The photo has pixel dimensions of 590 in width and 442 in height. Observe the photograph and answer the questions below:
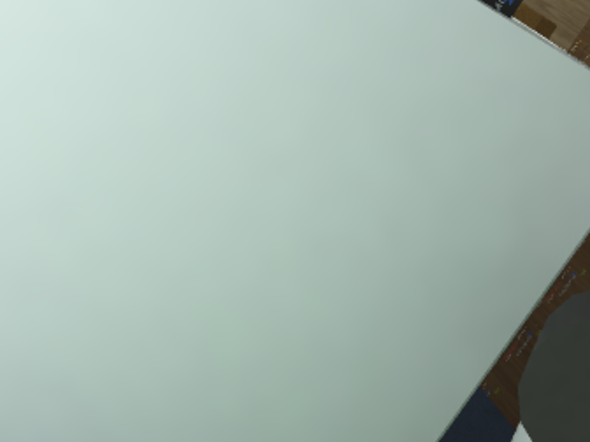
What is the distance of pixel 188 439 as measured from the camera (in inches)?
29.23

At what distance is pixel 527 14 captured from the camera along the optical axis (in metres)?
2.812

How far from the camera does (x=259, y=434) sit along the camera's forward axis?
75.8 centimetres

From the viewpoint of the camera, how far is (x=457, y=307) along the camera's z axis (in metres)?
0.756

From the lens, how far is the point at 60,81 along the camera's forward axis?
1.973ft

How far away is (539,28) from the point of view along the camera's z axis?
110.46 inches

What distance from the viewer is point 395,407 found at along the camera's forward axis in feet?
2.571
